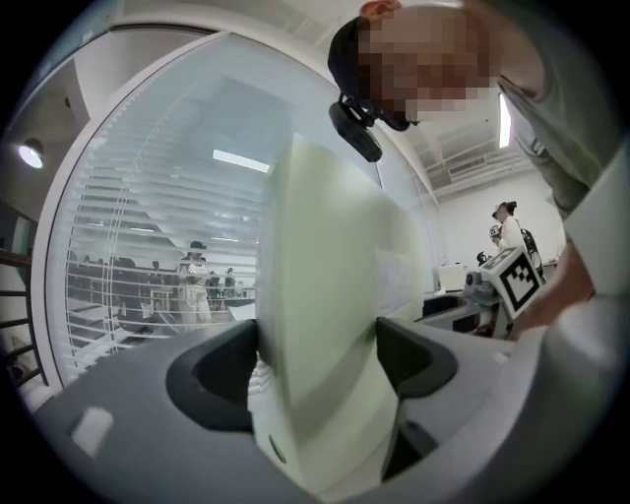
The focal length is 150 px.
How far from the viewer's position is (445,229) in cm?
285.7

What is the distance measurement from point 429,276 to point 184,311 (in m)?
1.545

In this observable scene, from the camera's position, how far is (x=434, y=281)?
4.012 ft

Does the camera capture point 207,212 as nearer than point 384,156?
Yes

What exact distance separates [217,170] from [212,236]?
0.153m

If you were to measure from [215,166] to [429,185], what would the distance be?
3805 millimetres

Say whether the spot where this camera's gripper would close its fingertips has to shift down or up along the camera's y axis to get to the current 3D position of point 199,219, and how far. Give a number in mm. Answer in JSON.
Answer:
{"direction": "up", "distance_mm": 114}

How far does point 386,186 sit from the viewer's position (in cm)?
78.6

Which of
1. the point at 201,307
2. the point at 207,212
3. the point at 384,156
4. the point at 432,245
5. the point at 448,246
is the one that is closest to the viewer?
the point at 201,307

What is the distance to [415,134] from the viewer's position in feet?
6.968

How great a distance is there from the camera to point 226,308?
0.830 ft

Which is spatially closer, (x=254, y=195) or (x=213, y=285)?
(x=213, y=285)

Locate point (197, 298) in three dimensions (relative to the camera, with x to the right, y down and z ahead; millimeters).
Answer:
(-219, 90, 224)

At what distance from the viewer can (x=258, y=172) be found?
0.334 m

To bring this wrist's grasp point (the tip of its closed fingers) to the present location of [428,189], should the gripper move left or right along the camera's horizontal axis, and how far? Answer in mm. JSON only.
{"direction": "right", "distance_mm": 2108}

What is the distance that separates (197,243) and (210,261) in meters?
0.042

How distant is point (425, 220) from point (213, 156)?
6.105 ft

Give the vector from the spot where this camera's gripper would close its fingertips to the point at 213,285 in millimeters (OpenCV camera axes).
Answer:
(-204, 15, 136)

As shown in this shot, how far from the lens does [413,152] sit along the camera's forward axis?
229.6 centimetres

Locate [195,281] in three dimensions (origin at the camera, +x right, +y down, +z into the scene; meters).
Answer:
(-0.223, 0.057, 0.227)

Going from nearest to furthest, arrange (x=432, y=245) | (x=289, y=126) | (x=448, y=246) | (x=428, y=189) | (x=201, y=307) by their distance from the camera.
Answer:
(x=201, y=307) → (x=289, y=126) → (x=432, y=245) → (x=428, y=189) → (x=448, y=246)

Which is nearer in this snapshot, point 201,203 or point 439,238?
point 201,203

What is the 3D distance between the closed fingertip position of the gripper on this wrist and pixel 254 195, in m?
0.319

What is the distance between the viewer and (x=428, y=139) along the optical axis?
6.731 ft

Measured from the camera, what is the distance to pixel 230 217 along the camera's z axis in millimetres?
284

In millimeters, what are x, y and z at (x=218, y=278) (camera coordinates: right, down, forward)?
(-189, 54, 254)

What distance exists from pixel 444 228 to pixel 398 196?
321.1 centimetres
